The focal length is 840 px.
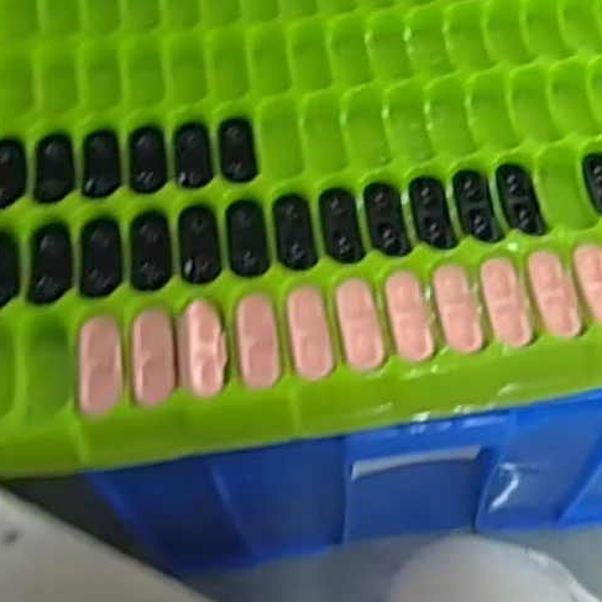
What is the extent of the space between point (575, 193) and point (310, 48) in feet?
0.77

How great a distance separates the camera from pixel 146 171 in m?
0.61

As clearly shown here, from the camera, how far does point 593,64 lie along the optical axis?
23.91 inches

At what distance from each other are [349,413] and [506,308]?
0.12 meters

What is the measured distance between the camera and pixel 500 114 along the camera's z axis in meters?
0.61

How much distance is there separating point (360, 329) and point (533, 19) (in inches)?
12.26

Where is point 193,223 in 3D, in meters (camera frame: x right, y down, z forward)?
(-0.071, -0.053, 0.576)

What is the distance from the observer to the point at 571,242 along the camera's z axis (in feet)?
1.78

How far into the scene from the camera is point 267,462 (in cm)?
65.5

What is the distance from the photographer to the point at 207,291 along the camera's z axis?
0.54m

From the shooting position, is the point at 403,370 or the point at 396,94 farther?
the point at 396,94

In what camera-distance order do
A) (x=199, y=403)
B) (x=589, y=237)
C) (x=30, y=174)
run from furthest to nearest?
(x=30, y=174) → (x=589, y=237) → (x=199, y=403)

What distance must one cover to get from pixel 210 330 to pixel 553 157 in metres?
0.26

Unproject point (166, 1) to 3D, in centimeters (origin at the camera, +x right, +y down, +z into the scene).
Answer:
(-11.0, -24.5, 69.1)

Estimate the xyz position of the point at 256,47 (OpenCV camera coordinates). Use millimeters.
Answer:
(-34, -196, 648)

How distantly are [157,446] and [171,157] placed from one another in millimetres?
217

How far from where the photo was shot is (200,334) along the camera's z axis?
20.93 inches

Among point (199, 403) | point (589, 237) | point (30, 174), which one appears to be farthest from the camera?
point (30, 174)

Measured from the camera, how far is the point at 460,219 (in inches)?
22.26

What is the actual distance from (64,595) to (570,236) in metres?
0.37

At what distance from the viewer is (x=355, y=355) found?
1.694 feet

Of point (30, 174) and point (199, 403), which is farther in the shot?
point (30, 174)
